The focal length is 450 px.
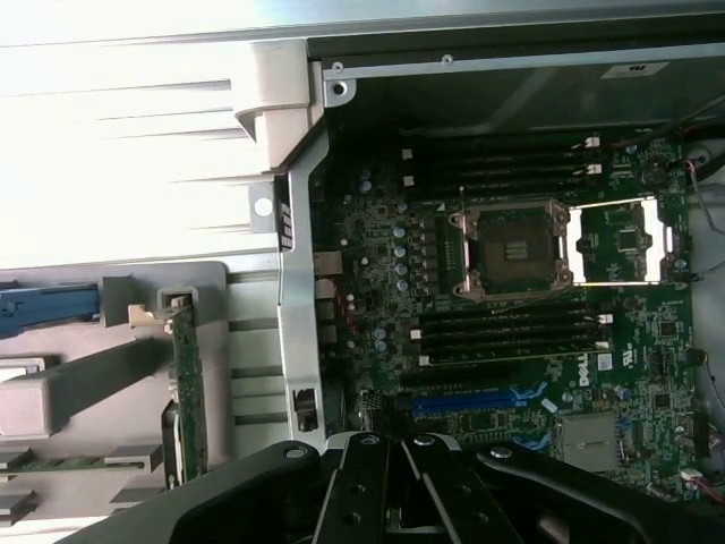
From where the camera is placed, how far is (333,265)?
1.056 feet

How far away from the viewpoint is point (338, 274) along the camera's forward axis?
327 millimetres

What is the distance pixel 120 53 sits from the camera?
14.28 inches

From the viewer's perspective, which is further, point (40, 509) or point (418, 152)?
point (40, 509)

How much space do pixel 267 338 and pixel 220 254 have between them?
0.08 meters

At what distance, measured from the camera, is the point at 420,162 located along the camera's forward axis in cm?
34.2

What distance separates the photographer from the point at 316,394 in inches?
8.06

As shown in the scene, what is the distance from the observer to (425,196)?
349 millimetres

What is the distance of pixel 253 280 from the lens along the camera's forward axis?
1.214 feet

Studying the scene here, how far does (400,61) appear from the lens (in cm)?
20.1

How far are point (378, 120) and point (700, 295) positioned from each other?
12.07 inches

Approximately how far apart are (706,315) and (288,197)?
36.7cm

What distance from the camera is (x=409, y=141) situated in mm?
337

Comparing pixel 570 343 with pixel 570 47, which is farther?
pixel 570 343

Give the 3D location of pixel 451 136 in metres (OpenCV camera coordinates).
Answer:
(0.069, -0.109, 0.343)

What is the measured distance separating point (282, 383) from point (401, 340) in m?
0.11

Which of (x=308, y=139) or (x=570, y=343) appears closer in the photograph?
(x=308, y=139)

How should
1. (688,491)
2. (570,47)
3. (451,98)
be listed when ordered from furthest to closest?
(688,491) → (451,98) → (570,47)

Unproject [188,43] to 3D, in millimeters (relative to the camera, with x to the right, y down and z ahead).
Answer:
(-142, -192, 362)

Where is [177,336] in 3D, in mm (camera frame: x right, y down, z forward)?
(-121, 38, 291)

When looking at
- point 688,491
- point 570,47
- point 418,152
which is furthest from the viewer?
point 688,491

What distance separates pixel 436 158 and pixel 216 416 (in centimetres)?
27.4

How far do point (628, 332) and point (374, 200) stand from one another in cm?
23.1
